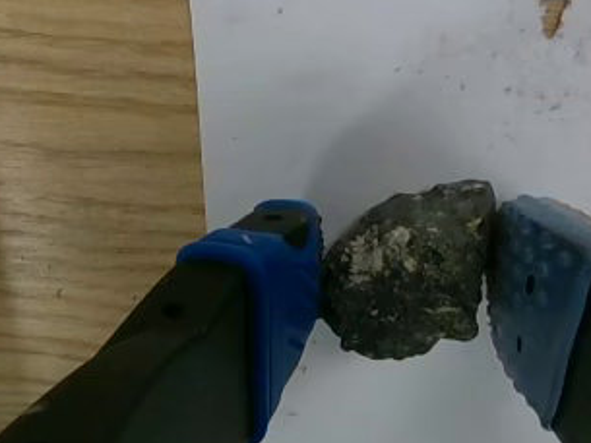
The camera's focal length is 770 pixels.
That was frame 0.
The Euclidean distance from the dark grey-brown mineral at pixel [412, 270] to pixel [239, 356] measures 0.032 m.
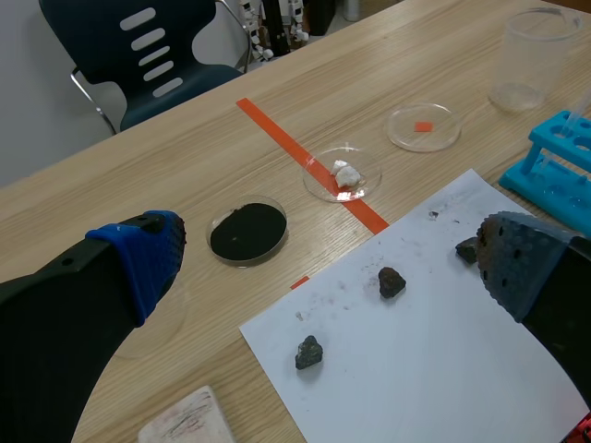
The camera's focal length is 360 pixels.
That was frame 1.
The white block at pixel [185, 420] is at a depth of 0.273 m.
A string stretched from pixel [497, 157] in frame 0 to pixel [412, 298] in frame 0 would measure 0.028 m.
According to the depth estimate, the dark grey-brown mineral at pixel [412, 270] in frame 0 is 0.123 m from the camera.
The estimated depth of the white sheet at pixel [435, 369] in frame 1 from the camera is 0.286 m.
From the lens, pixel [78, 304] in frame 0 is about 0.131 m away.
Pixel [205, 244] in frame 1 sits 0.395 m from the camera.
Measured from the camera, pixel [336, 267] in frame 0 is 0.128 m away.
